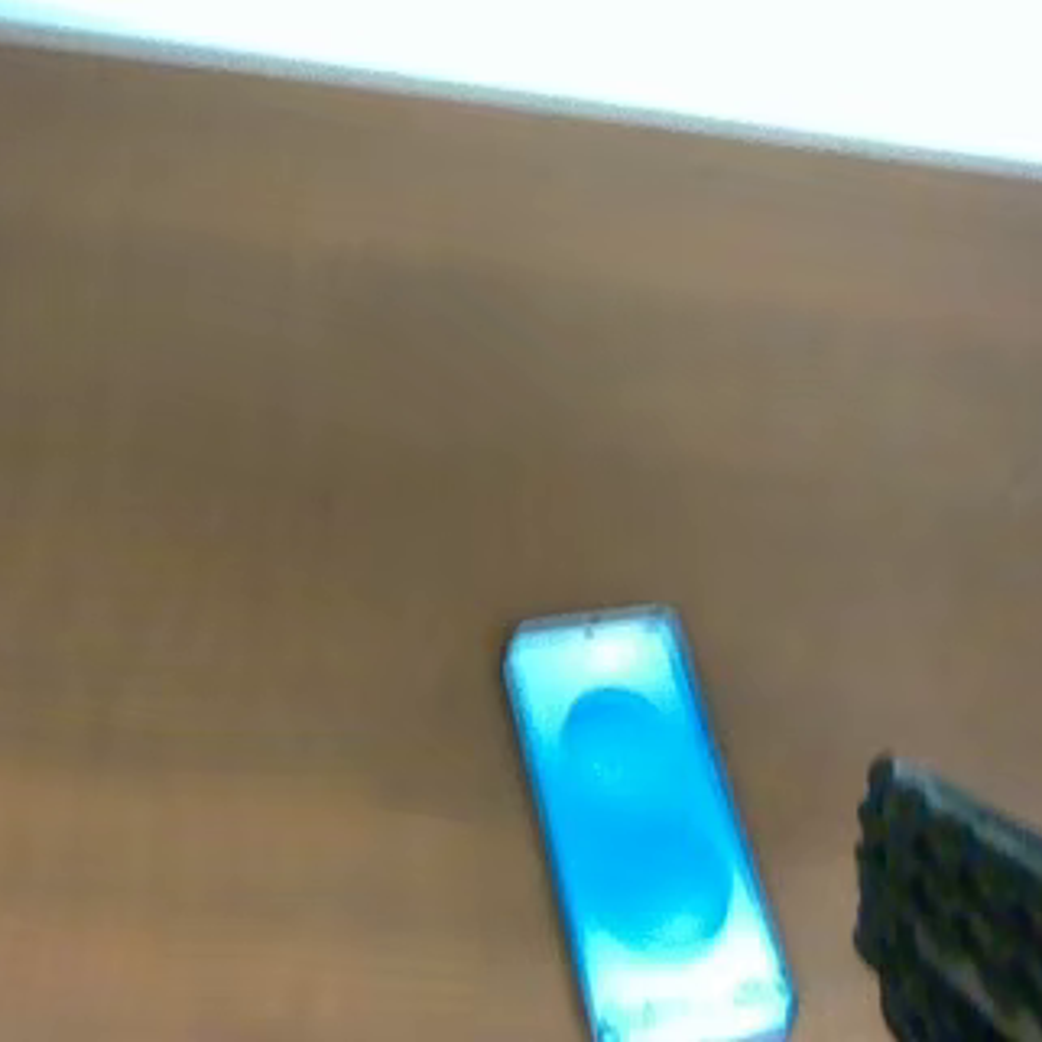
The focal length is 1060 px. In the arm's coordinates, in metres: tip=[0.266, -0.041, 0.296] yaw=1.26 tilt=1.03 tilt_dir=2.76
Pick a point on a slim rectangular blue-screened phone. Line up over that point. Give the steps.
Slim rectangular blue-screened phone: at (670, 926)
Going straight down, the gripper lands: below the image
Gap right in the image: about 0.148 m
Gap up in the image: about 0.041 m
Image right, in the arm's axes = (cos(yaw), sin(yaw)) = (cos(1.26), sin(1.26)) = (0.306, 0.952)
Image up, in the arm's axes = (-sin(yaw), cos(yaw)) = (-0.952, 0.306)
Move = gap right * image right + gap up * image up = 0.148 * (0.306, 0.952) + 0.041 * (-0.952, 0.306) = (0.006, 0.153) m
New position = tip + move = (0.266, -0.041) + (0.006, 0.153) = (0.272, 0.112) m
Length of the move = sqrt(0.006^2 + 0.153^2) = 0.153 m
Lined up to begin with (within 0.02 m)? 0.153 >= 0.02, so no
